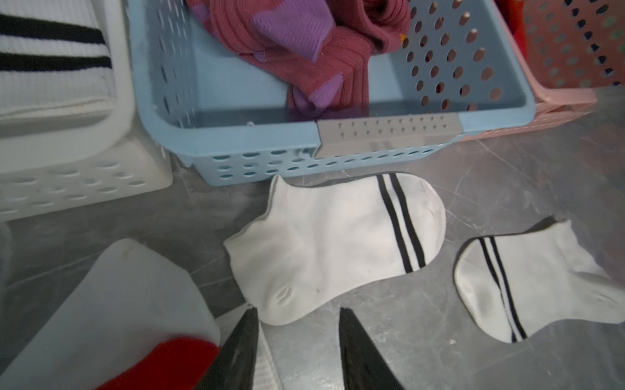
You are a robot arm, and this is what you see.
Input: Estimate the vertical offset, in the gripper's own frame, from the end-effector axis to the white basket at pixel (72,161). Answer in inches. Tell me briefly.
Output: Move 2.6 inches up.
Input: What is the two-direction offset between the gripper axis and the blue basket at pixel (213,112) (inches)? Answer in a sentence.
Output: It's 2.7 inches left and 2.6 inches up in the gripper's frame.
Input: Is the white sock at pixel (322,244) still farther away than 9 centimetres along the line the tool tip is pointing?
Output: No.
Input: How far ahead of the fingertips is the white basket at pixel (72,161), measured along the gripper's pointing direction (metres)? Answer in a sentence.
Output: The approach depth from the fingertips to the white basket at pixel (72,161) is about 0.006 metres.
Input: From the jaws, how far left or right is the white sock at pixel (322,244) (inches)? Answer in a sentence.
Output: Compared with the fingertips, the white sock at pixel (322,244) sits off to the side by 0.6 inches right.
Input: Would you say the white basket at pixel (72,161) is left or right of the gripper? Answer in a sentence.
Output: With respect to the fingers, the white basket at pixel (72,161) is located on the left.
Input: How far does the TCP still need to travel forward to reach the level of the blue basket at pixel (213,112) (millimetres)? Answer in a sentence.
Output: The remaining forward travel before the fingers are even with the blue basket at pixel (213,112) is 116 millimetres.
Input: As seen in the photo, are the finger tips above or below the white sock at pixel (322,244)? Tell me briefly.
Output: The finger tips appear below the white sock at pixel (322,244) in the photo.
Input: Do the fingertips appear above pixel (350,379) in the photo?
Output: Yes.
